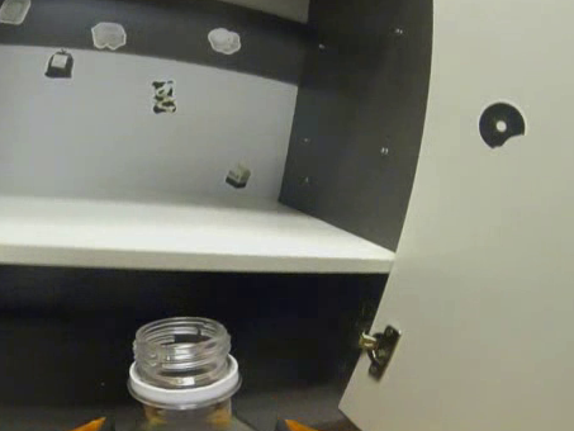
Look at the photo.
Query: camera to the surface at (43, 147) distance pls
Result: Approx. 16.8 inches
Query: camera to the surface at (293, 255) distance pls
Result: Approx. 11.7 inches
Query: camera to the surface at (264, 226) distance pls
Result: Approx. 15.4 inches
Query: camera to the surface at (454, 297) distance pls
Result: Approx. 11.5 inches
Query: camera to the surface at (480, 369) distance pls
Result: Approx. 10.0 inches
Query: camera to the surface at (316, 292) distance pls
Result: Approx. 18.0 inches
